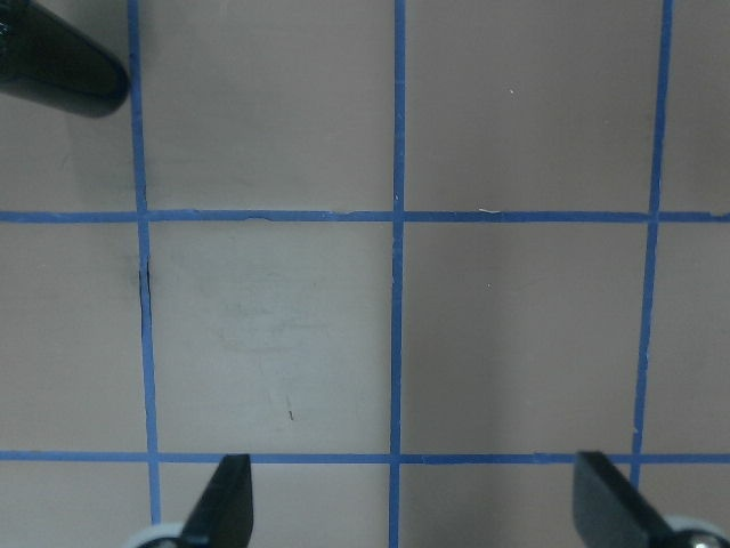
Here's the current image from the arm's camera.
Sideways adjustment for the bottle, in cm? 24.2 cm left
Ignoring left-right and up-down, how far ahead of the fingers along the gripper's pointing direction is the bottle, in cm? 24.1 cm
